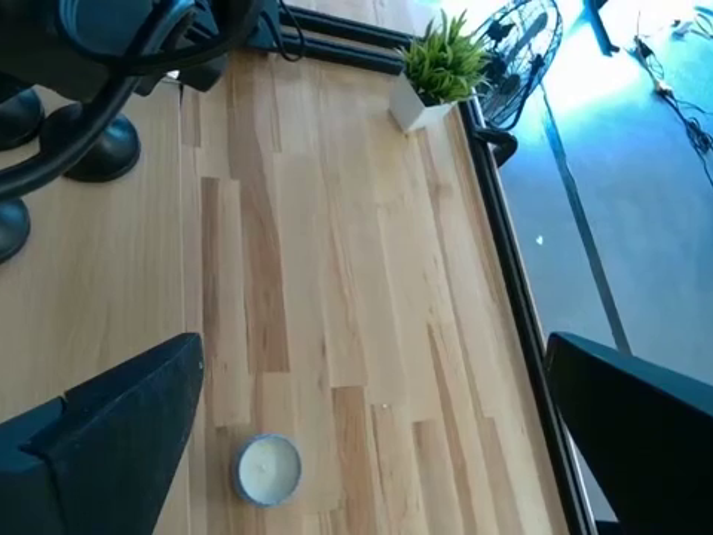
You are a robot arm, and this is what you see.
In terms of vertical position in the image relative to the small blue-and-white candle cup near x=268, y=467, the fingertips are further up.
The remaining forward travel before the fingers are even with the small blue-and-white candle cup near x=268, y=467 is 0.252 meters.
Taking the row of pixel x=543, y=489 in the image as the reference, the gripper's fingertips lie above it.
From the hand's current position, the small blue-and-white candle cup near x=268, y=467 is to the left.
